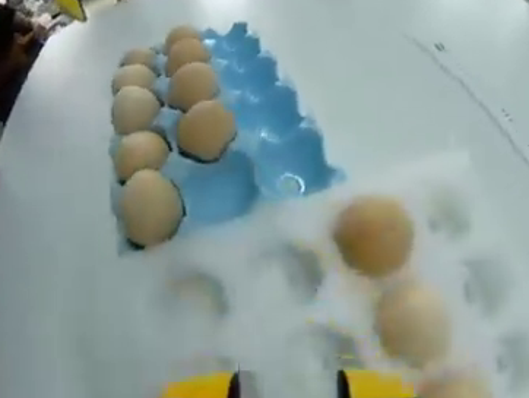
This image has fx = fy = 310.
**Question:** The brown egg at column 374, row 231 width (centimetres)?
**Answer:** 3.7 cm

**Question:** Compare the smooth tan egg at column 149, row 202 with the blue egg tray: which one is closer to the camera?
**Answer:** the smooth tan egg

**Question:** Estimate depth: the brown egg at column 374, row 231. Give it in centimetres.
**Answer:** 14.1 cm

